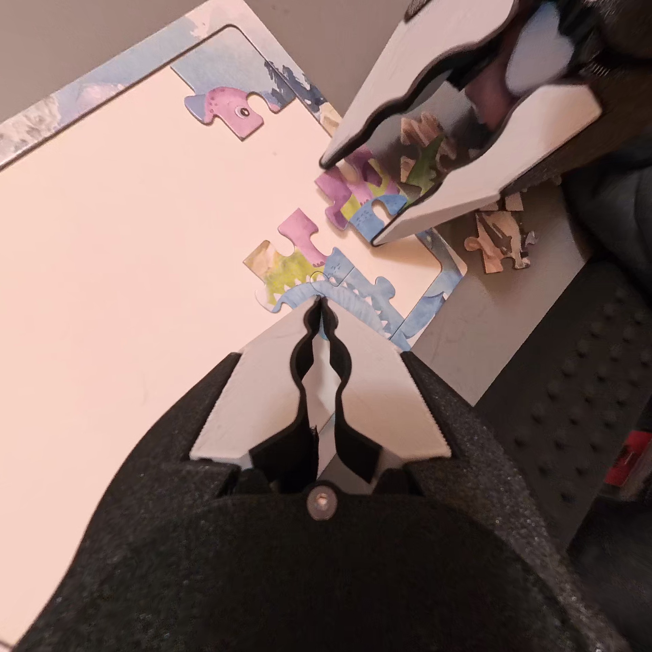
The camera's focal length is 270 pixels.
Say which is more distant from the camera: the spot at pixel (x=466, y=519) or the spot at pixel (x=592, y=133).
The spot at pixel (x=592, y=133).
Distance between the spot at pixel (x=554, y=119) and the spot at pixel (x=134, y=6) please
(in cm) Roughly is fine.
Approximately 20 centimeters.
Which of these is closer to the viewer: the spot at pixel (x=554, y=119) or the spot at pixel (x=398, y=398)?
The spot at pixel (x=398, y=398).
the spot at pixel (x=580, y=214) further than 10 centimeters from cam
Yes.
